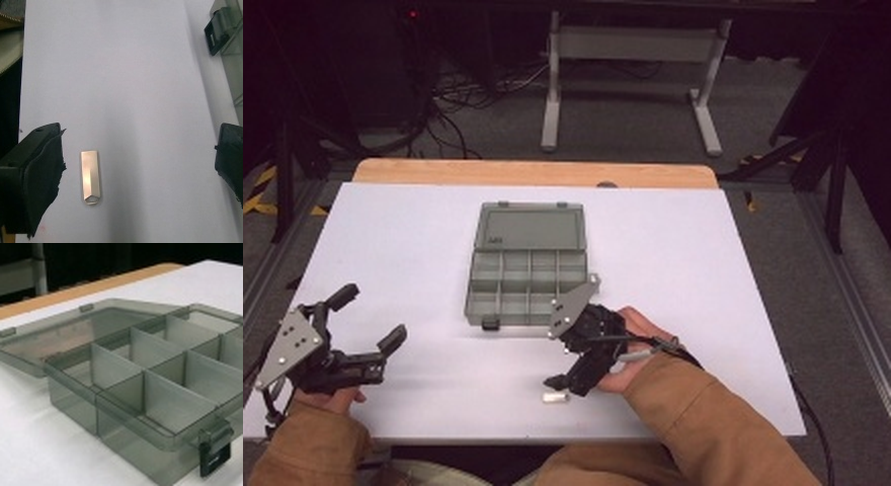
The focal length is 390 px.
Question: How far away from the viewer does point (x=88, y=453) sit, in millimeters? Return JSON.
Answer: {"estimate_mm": 275}

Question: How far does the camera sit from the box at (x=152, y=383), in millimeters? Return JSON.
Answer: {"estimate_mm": 290}

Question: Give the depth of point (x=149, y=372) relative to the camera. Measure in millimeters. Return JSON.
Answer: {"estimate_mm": 288}

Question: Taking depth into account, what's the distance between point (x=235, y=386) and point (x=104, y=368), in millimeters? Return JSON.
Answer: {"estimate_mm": 102}

